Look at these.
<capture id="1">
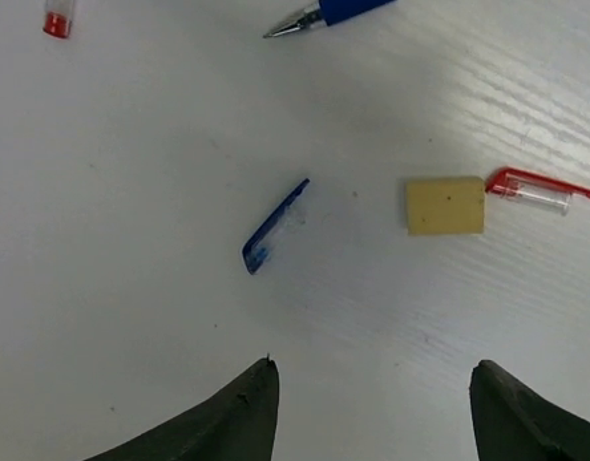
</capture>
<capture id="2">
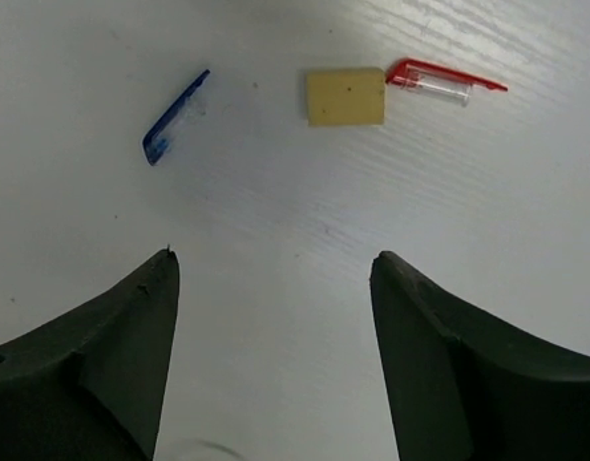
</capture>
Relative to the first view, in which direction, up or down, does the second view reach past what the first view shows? Down
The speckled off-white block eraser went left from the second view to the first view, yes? No
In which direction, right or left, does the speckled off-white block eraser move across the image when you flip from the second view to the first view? Right
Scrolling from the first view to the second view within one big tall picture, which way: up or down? Down
